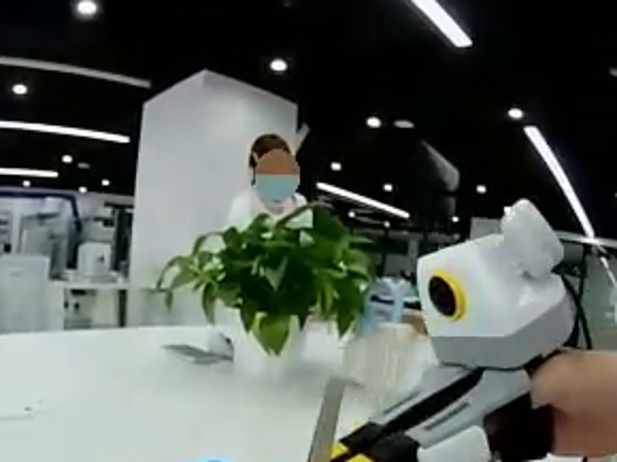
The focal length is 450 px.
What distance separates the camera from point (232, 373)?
32.17 inches

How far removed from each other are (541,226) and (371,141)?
464.2cm

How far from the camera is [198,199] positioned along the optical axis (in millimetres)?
3065

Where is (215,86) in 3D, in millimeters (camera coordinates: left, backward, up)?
(627, -3242, 1115)

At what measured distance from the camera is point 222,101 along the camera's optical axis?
3.27 metres

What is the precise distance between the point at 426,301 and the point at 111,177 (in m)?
5.28

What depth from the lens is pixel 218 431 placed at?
0.53 meters

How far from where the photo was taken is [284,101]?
3675mm

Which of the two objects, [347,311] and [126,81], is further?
[126,81]

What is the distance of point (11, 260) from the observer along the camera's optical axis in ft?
4.70

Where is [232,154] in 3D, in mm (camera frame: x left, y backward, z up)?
(530, -3286, 576)

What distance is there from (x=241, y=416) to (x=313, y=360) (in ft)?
1.46

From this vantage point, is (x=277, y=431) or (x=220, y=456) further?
(x=277, y=431)

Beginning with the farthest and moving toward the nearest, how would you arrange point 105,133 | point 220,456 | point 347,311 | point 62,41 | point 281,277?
point 105,133
point 62,41
point 347,311
point 281,277
point 220,456

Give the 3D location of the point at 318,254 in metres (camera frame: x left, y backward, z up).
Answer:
(-0.017, -0.794, -0.041)

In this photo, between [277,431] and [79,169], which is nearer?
[277,431]

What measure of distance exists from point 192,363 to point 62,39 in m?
3.16

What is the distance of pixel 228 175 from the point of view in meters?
3.24

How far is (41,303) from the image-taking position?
147.7 centimetres

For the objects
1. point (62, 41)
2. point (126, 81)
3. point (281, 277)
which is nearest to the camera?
point (281, 277)

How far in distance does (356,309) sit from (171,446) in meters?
0.47

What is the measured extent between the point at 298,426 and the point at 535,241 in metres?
0.48

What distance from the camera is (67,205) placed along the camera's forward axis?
184.24 inches
